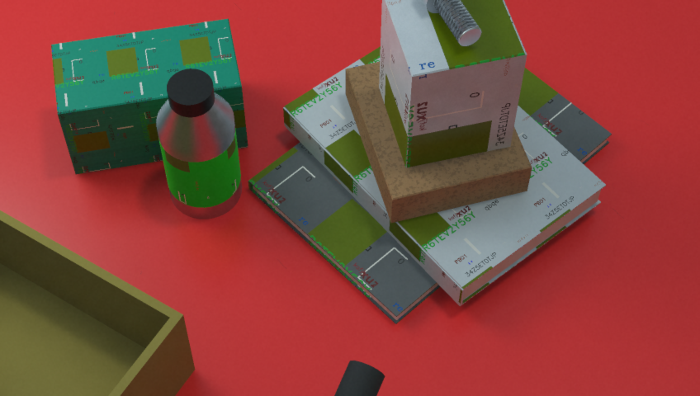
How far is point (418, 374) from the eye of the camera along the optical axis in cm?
85.4

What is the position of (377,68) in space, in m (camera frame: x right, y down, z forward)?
(0.019, -0.091, 0.916)

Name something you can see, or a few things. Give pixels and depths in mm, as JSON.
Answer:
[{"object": "bottle", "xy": [199, 147], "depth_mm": 852}, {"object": "box", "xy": [449, 81], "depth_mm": 800}]

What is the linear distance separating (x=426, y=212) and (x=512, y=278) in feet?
0.252

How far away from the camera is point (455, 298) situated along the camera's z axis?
869 mm

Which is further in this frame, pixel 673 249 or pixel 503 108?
pixel 673 249

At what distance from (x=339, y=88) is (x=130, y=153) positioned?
0.158 metres

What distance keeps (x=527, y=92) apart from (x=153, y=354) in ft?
1.177

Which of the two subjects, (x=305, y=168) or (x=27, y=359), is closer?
(x=27, y=359)

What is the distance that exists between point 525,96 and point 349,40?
0.146 metres

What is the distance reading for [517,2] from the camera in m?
1.036

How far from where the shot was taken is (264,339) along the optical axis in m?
0.868

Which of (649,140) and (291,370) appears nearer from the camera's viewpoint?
(291,370)

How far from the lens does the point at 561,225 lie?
0.901 metres

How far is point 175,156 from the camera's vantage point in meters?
0.863

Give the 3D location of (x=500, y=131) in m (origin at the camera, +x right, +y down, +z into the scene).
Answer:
(0.100, -0.044, 0.860)

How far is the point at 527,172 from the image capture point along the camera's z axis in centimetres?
87.3

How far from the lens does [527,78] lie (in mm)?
978
